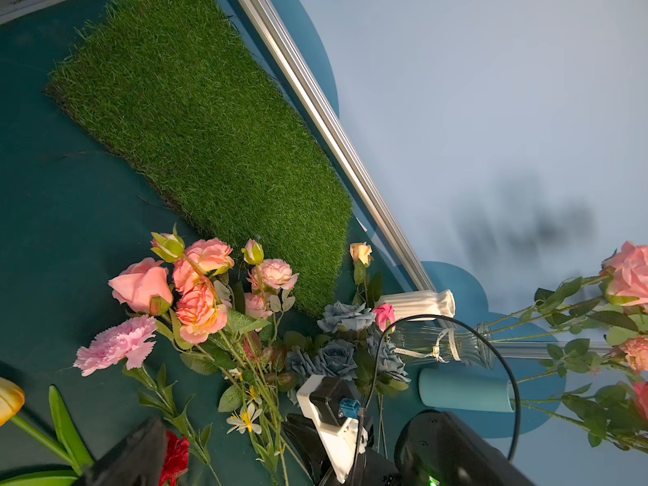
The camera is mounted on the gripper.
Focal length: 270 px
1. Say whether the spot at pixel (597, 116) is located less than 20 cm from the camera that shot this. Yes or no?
no
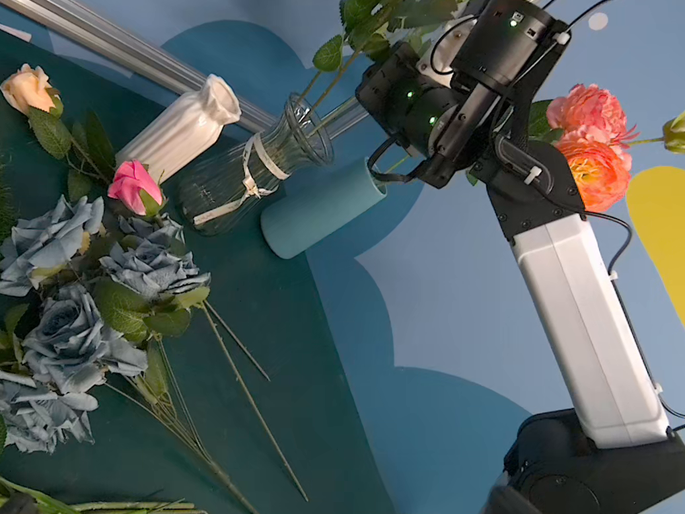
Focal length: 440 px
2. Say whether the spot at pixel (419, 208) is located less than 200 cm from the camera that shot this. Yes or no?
yes
